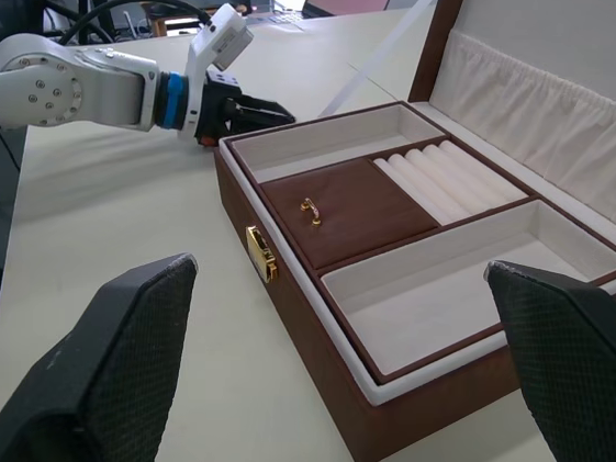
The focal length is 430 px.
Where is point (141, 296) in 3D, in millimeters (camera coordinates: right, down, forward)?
(-28, 11, 72)

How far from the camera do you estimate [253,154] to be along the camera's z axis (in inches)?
12.73

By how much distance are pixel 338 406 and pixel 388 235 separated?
9.1cm

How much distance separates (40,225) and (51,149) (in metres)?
0.124

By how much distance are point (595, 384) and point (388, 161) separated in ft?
0.808

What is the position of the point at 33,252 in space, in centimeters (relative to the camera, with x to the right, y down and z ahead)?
(-19.3, 1.6, 30.1)

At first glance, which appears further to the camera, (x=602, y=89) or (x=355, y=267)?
(x=602, y=89)

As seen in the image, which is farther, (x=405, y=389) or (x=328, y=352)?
(x=328, y=352)

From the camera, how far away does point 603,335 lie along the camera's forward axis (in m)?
0.066

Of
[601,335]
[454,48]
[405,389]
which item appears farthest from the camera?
[454,48]

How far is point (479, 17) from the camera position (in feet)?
1.062

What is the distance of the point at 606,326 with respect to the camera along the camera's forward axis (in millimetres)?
67

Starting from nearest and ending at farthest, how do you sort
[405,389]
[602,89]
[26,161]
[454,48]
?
[405,389] → [602,89] → [454,48] → [26,161]

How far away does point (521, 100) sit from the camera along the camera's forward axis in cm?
29.7

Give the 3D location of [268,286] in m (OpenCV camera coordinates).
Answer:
(-0.024, 0.034, 0.263)

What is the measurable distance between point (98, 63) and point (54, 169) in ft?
0.361

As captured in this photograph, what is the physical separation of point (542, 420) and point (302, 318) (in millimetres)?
143

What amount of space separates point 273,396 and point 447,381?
0.089m

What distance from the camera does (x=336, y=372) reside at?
18.6cm

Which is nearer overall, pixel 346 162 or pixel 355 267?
pixel 355 267

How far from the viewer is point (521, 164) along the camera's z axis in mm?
301

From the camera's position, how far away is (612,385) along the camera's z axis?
0.063m

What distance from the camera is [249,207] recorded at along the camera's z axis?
0.266m
